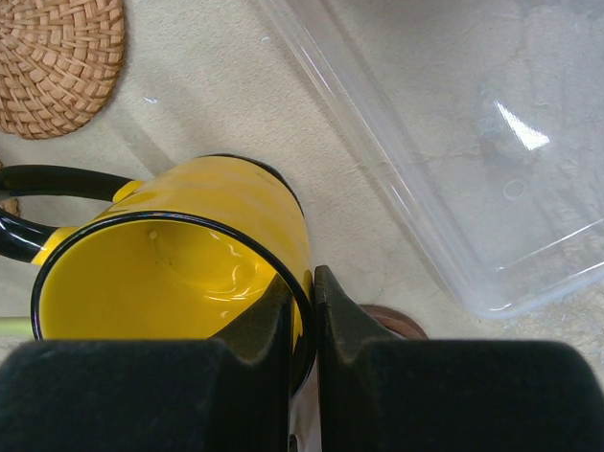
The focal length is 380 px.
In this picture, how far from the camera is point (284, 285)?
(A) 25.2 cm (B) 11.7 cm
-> (B)
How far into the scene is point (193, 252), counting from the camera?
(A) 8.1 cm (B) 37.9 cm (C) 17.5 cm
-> (C)
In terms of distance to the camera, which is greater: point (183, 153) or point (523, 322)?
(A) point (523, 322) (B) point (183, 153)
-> (A)
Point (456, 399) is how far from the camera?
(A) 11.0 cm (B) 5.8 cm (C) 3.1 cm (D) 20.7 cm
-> (C)
